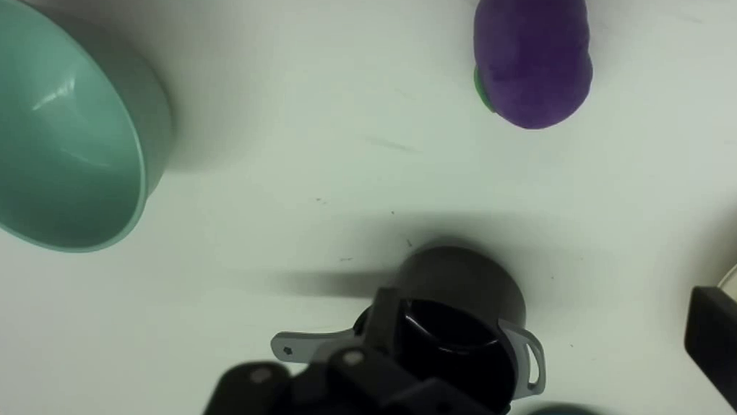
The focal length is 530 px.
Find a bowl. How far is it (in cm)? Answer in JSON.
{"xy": [70, 103], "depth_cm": 38.8}
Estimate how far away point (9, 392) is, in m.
0.629
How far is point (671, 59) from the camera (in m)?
0.311
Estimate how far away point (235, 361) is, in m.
0.522
